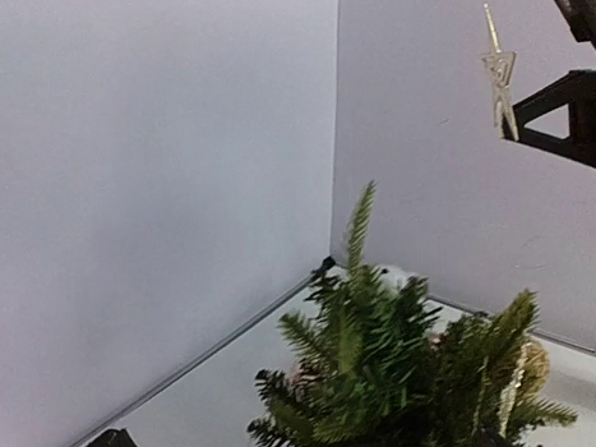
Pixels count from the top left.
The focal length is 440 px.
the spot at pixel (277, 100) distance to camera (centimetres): 76.8
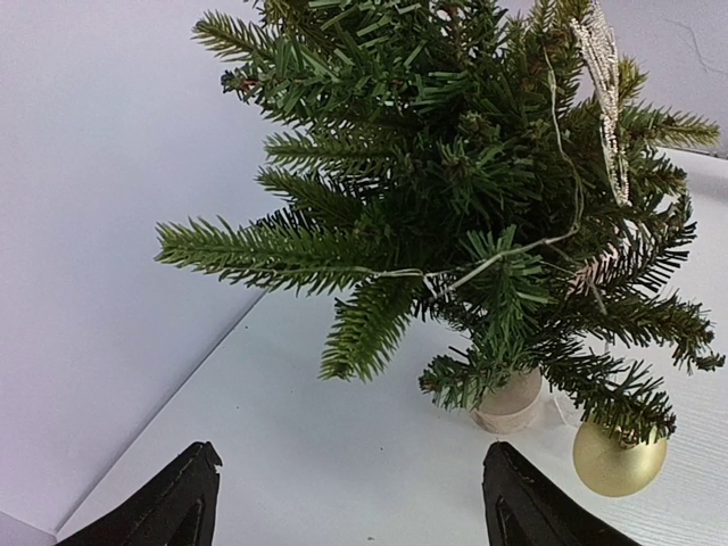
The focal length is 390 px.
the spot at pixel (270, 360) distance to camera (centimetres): 51.0
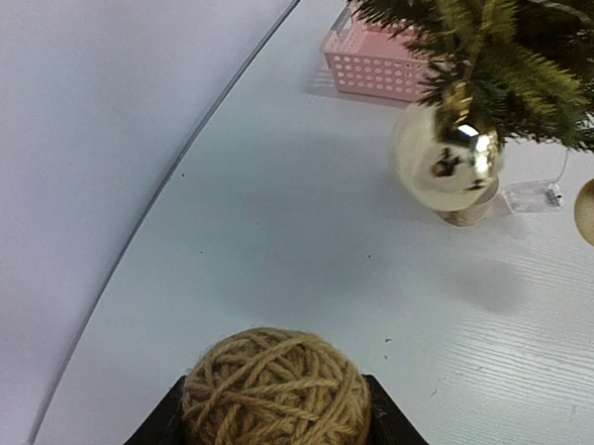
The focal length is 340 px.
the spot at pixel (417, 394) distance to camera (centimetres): 29.3
